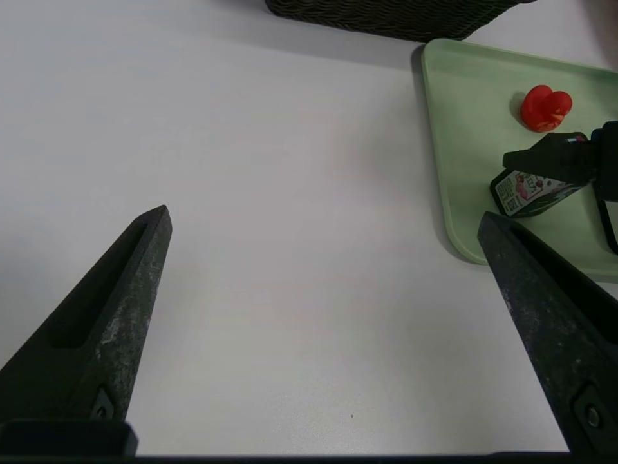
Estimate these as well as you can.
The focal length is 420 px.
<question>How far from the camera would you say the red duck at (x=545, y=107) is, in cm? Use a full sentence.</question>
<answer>Seen from the camera, the red duck at (x=545, y=107) lies at a depth of 42.0 cm.</answer>
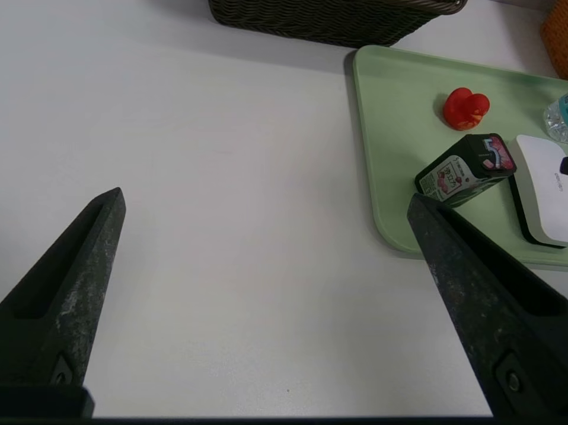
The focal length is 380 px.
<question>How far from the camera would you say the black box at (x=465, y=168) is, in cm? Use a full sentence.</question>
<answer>Seen from the camera, the black box at (x=465, y=168) lies at a depth of 33.6 cm.</answer>
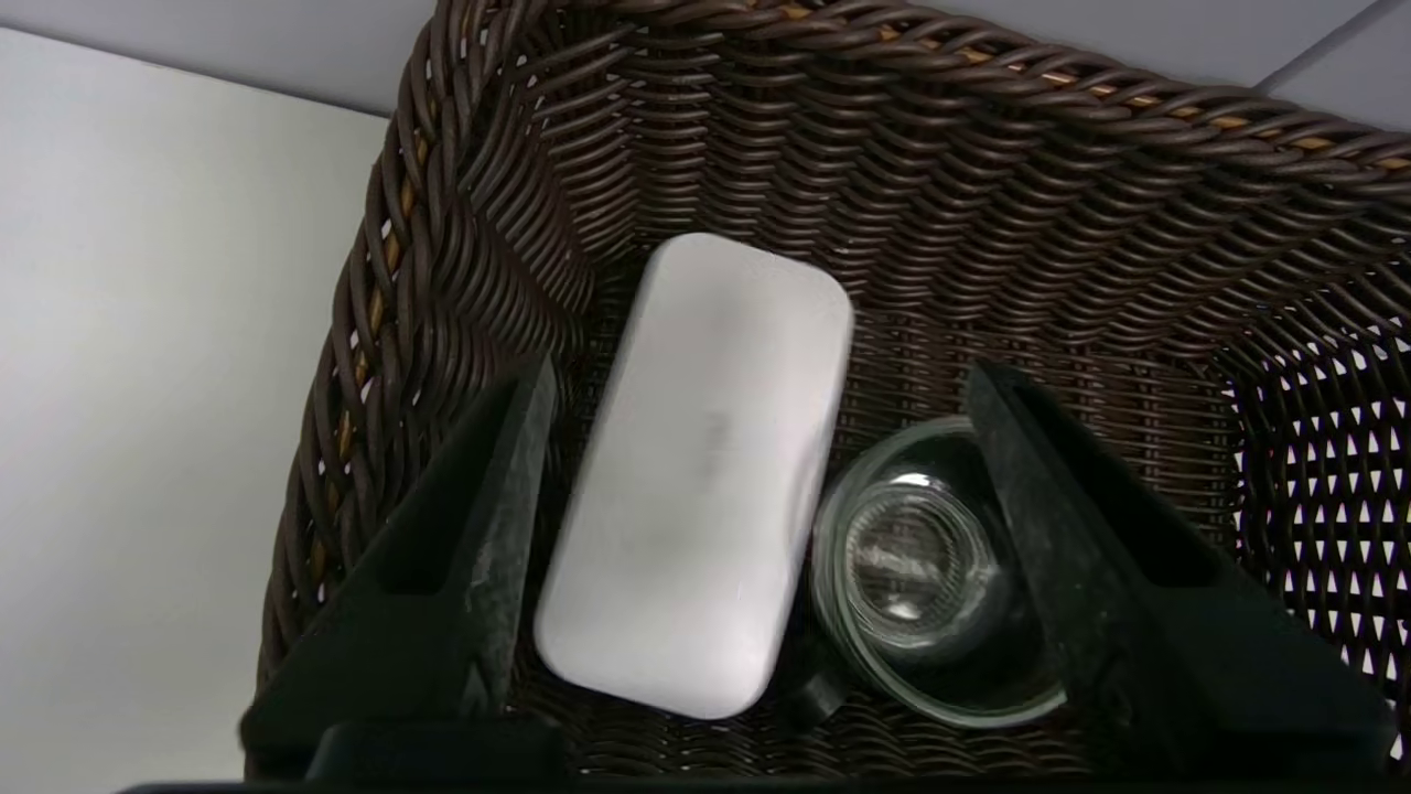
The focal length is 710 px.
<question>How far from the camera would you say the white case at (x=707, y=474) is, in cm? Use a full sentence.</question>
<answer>Seen from the camera, the white case at (x=707, y=474) lies at a depth of 19.8 cm.</answer>
